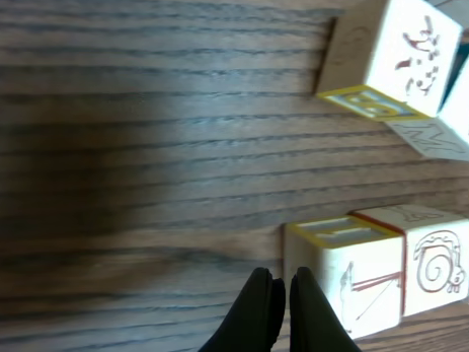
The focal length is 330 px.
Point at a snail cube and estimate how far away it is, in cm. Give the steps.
Position in the image: (437, 230)
Edge pixels: (407, 205), (438, 306)
Size in pixels = √((438 - 407)² + (306 - 205)²) = 106 px
True size ≈ 3.8 cm
Distance from the camera = focal length × true size / size in pixels = 330 × 3.8 / 106 = 11.8 cm
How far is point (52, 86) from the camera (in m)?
0.088
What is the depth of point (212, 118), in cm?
10.6
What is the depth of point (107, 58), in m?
0.093
